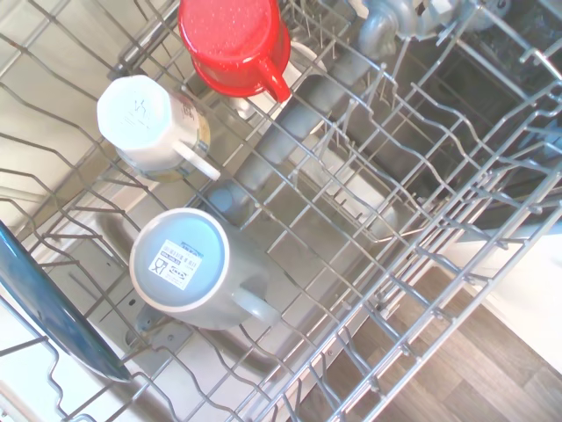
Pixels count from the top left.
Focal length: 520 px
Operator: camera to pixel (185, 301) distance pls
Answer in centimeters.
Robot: 38.2 cm
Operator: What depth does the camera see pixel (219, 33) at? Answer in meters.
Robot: 0.406 m
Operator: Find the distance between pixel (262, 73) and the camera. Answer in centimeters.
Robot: 42.8 cm
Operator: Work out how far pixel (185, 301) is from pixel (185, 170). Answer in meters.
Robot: 0.123 m
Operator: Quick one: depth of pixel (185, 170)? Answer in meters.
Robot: 0.452 m
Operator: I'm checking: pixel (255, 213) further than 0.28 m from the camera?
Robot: Yes
